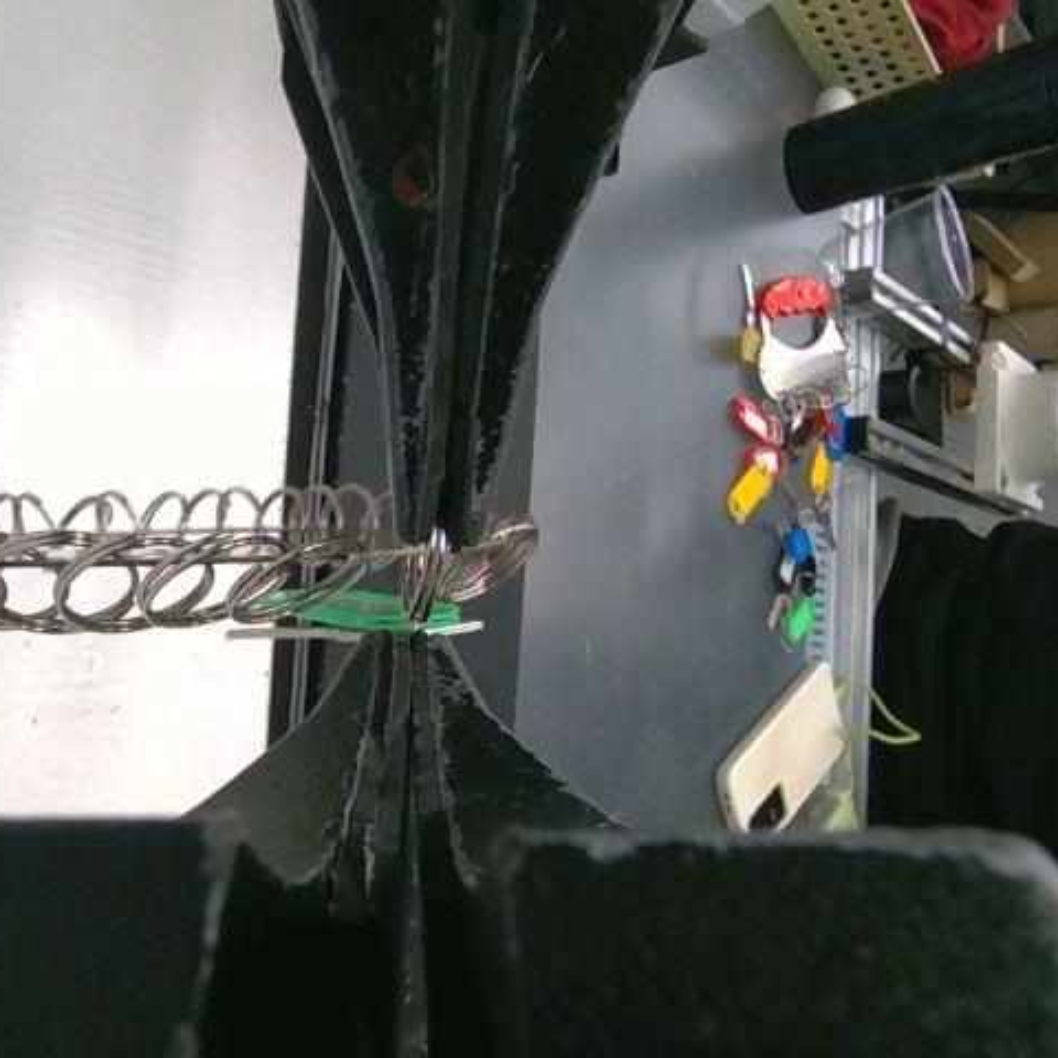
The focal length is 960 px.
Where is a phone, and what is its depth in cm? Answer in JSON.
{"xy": [770, 772], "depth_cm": 67.1}
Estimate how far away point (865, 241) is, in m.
0.793
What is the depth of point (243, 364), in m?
0.401
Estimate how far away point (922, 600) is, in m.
0.990
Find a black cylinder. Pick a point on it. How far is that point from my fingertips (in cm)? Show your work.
Where the fingertips would meet: pixel (412, 656), depth ≈ 14.9 cm
Black cylinder: pixel (1043, 93), depth ≈ 61.2 cm
Forward = object depth - fingertip depth = 61.2 - 14.9 = 46.3 cm
Right of the fingertips ≈ 40.4 cm
Down from the fingertips ≈ -30.6 cm
Total distance = sqrt(forward^2 + right^2 + down^2) = sqrt(46.3^2 + 40.4^2 + (-30.6)^2) = 68.6 cm
